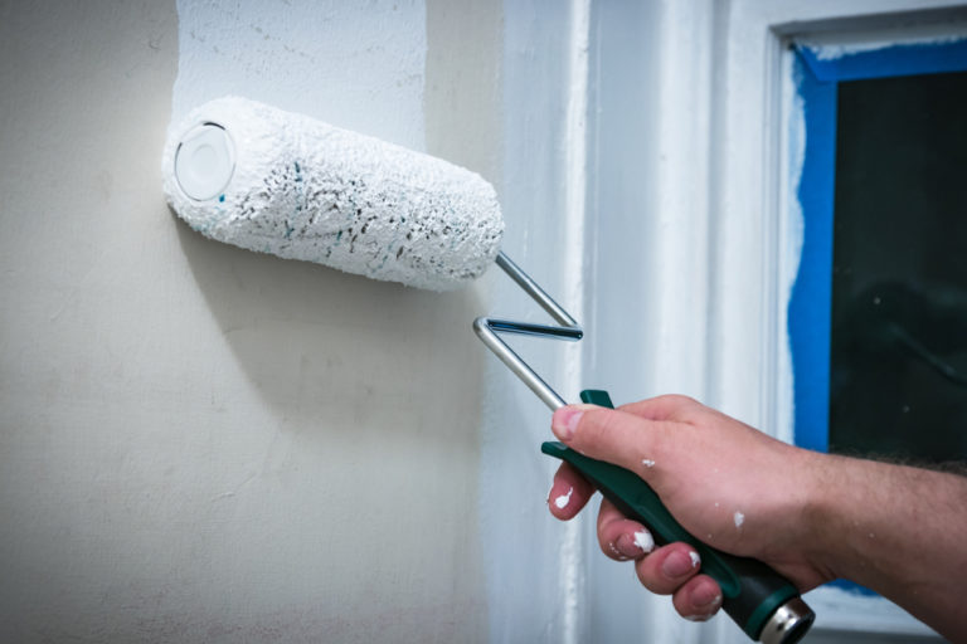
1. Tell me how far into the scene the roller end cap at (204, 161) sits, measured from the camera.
Looks like 56.0 centimetres.
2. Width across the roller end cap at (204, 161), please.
Around 4.4 centimetres, I'd say.
